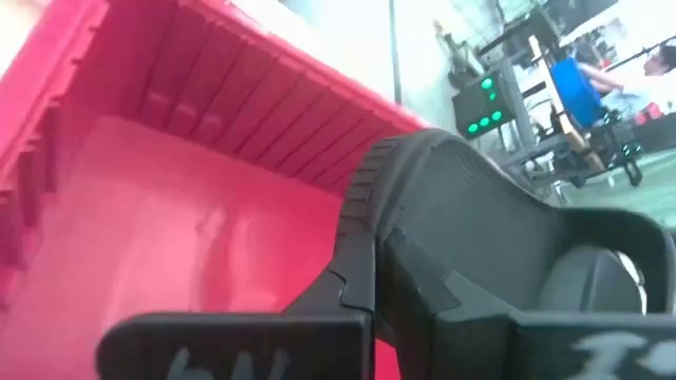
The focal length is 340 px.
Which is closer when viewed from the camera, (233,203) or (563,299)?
(563,299)

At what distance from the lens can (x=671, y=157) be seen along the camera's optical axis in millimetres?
4023

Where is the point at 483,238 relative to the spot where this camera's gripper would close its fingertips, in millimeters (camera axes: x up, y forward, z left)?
(-9, 82, -71)

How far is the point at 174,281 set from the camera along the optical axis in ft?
1.257

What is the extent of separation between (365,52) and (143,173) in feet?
7.915

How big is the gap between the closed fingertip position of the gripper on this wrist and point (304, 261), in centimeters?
40.5

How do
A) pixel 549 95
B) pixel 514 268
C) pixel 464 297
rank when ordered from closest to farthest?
1. pixel 464 297
2. pixel 514 268
3. pixel 549 95

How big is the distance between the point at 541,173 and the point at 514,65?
109.8cm

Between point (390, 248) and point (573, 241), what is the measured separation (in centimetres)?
21.3

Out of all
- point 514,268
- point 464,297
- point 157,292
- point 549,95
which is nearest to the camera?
point 464,297

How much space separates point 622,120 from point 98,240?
4.068 meters

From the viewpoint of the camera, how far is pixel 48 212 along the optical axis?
1.080ft

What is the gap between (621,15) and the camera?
3241 mm

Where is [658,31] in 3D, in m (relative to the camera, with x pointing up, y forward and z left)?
(1.426, 3.101, -2.926)

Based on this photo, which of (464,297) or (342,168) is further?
(342,168)

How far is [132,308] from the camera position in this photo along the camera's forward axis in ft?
1.142

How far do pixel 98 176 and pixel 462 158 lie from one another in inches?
14.97

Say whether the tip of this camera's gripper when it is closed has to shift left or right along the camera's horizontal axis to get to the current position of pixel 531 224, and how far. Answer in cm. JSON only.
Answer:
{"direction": "right", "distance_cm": 11.2}

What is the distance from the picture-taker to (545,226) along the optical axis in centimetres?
22.4

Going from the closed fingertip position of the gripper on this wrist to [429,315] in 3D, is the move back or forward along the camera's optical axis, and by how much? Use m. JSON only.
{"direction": "back", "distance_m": 0.052}

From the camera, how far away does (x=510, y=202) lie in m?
0.202

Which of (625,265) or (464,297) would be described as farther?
(625,265)

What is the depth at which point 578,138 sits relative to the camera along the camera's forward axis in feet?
9.092

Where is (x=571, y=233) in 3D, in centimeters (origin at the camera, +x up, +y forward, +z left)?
(-3.2, 23.5, -16.2)

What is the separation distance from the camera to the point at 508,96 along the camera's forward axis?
10.377 feet

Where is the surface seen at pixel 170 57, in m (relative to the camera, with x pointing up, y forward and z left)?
(0.129, 0.337, 0.164)

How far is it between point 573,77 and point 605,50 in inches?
32.83
